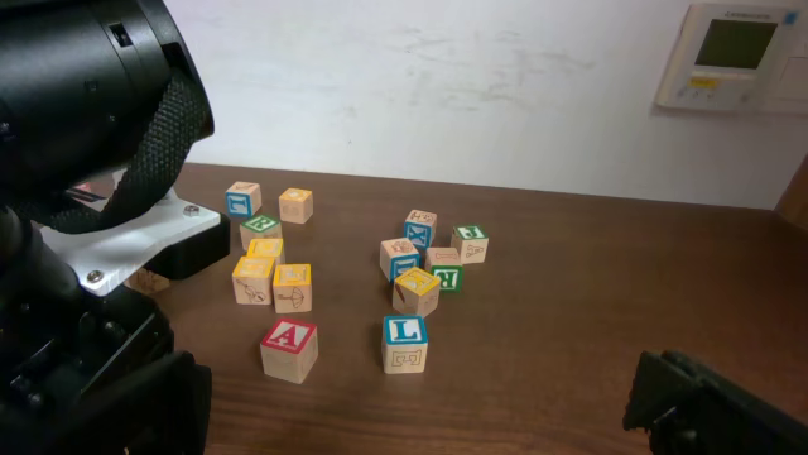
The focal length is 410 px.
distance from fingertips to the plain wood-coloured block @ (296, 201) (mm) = 408
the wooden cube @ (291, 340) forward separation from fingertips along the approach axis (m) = 0.15
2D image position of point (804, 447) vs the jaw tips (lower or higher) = lower
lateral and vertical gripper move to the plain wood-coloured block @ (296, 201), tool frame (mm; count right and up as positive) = [-125, -101]
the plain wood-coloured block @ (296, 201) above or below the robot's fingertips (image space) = above
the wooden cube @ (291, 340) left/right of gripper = left
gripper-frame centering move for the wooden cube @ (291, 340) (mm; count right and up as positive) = [-77, -120]
